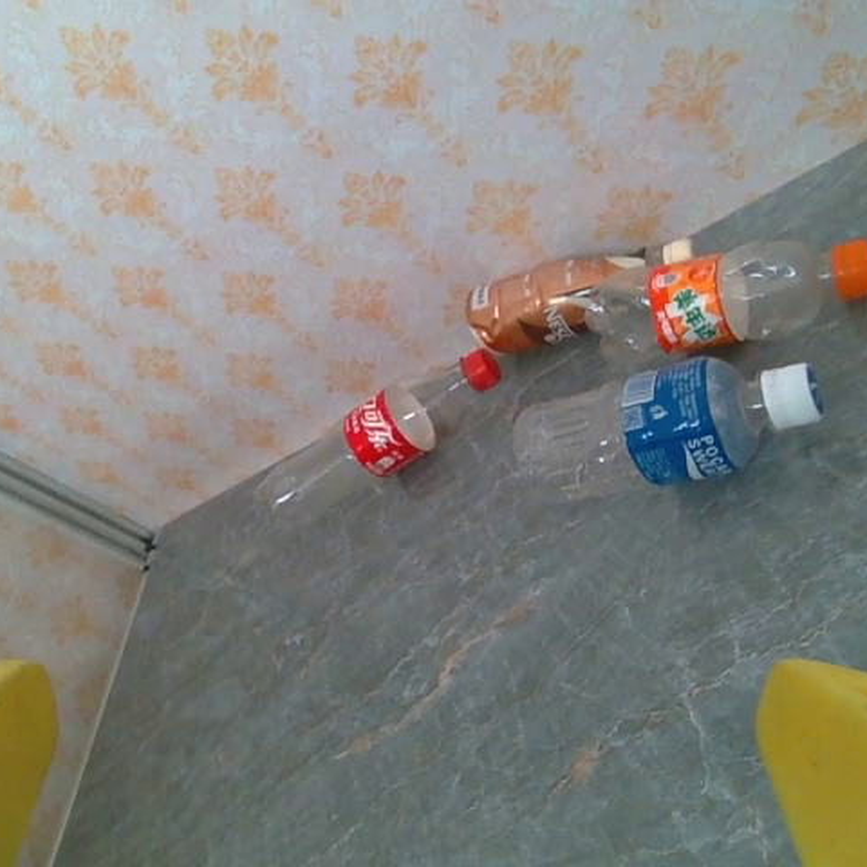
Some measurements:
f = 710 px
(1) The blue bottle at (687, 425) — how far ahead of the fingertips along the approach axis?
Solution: Approximately 25.1 centimeters
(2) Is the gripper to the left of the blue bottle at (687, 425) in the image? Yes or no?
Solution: Yes
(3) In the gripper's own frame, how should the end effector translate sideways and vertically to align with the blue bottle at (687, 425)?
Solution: Right 14.2 centimeters, down 8.2 centimeters
